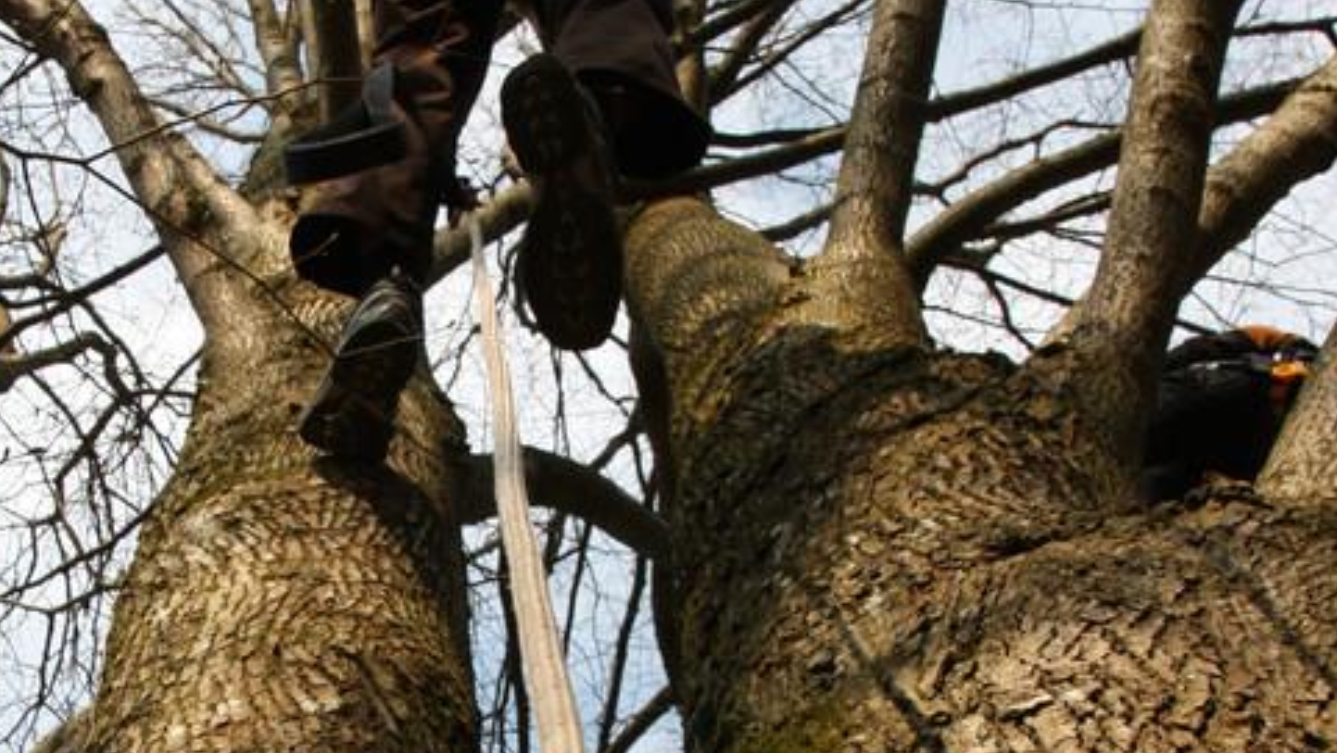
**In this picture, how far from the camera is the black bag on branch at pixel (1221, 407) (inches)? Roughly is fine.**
roughly 109in

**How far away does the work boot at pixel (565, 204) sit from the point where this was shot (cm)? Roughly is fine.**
roughly 222cm

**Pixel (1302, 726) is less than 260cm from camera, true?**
yes

